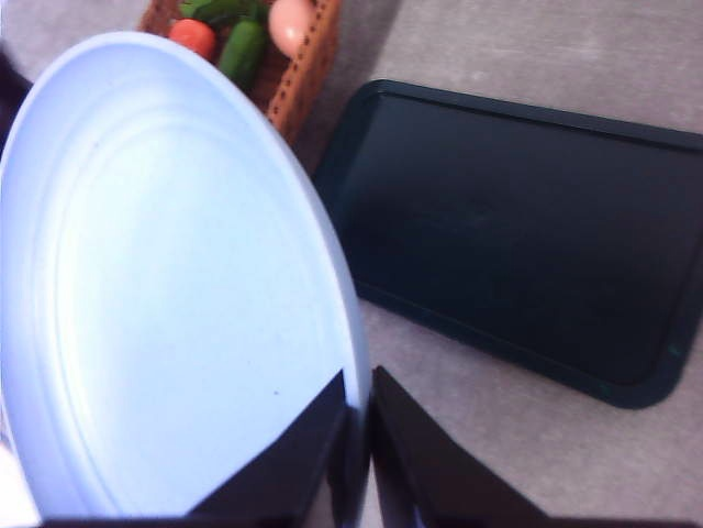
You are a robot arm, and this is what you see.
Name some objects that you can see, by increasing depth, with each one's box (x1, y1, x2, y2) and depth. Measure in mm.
black tray: [314, 81, 703, 408]; 299 mm
brown wicker basket: [138, 0, 342, 144]; 347 mm
green cucumber: [217, 18, 268, 91]; 407 mm
red tomato: [168, 19, 216, 61]; 423 mm

